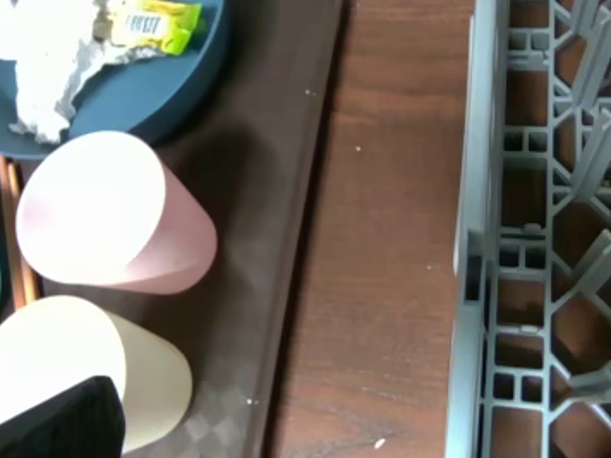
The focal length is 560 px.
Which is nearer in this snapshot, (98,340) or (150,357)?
(98,340)

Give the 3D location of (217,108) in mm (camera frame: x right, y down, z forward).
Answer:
(-57, -80, 381)

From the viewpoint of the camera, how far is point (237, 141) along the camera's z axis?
1.207 ft

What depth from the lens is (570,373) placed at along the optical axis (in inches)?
10.55

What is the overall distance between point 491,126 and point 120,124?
264 millimetres

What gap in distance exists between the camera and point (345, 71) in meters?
0.363

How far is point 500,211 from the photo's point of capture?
0.294 metres

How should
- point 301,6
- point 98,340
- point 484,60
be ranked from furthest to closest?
point 301,6 → point 98,340 → point 484,60

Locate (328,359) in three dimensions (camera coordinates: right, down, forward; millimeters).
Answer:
(14, 72, 311)

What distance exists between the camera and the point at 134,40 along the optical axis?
37.7 centimetres

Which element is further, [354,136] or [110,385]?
[354,136]

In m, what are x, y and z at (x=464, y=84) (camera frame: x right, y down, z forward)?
(0.099, -0.090, 0.337)

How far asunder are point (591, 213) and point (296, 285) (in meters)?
0.171

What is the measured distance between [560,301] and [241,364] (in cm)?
17.8

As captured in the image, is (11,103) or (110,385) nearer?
(110,385)

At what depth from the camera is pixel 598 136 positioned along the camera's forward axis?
22.3cm

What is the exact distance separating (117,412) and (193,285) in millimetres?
242

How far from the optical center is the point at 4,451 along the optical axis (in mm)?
76

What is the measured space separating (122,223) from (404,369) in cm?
16.0

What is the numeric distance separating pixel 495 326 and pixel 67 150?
0.231 meters

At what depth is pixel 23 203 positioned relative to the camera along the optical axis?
0.953 feet

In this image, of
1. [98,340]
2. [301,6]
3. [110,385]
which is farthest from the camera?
[301,6]

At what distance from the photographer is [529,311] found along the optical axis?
0.914ft
